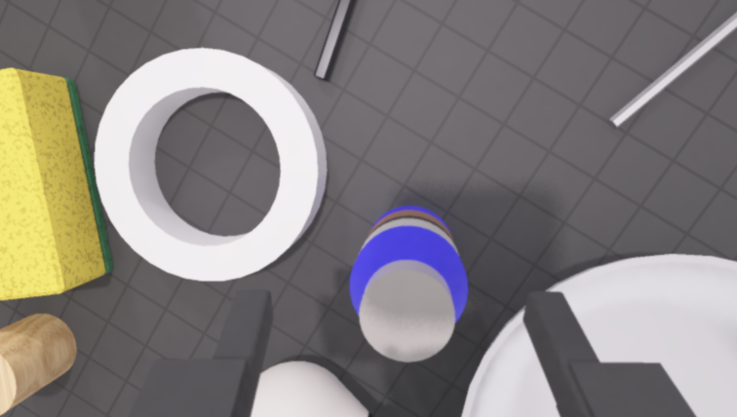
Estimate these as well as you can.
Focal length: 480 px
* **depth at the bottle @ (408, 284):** 151 millimeters.
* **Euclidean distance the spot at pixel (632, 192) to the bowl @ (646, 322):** 64 millimeters.
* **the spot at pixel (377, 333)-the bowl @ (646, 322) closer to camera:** The spot at pixel (377, 333).
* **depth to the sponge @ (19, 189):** 220 millimeters.
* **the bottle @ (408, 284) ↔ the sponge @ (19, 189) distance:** 191 millimeters.
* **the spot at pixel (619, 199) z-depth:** 235 millimeters.
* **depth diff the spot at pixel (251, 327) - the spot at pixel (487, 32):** -116 millimeters.
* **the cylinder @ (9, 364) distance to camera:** 231 millimeters.
